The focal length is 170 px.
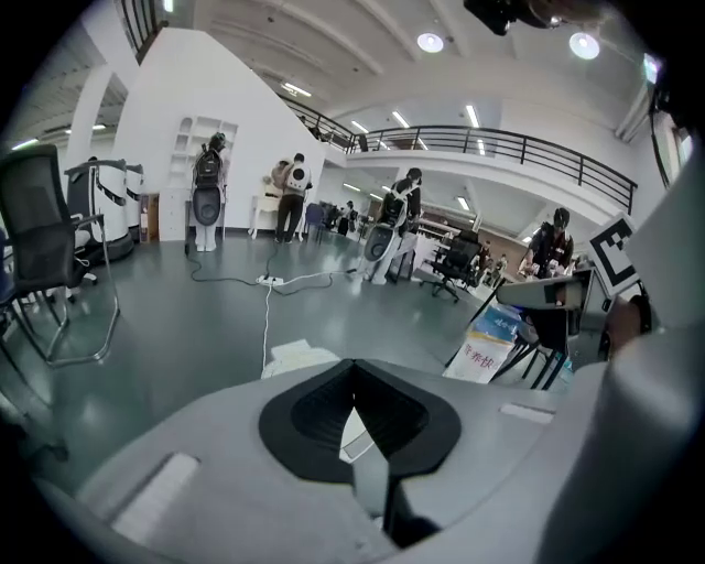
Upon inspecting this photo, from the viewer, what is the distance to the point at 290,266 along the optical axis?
1933mm

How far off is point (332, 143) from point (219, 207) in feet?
16.717

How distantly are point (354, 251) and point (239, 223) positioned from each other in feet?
7.709

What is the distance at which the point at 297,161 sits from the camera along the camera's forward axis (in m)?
2.375

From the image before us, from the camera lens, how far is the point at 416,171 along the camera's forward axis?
5.442 ft

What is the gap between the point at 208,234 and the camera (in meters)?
1.612

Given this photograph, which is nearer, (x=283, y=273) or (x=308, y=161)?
(x=283, y=273)

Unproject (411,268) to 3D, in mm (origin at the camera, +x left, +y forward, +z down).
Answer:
(-936, 2480, -162)

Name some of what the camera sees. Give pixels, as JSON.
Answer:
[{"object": "carton", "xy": [483, 354]}]

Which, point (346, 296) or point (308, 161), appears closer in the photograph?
point (346, 296)

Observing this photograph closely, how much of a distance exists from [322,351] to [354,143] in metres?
6.751

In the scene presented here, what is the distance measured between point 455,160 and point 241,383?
4.565m

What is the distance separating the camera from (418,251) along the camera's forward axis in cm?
199.3

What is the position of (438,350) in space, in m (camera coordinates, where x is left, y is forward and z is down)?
(-0.696, 1.165, 0.572)

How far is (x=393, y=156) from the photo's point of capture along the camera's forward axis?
3.729 meters

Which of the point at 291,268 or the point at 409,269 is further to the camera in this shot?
the point at 409,269

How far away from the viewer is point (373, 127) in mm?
6236

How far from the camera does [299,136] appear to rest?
2.574 meters
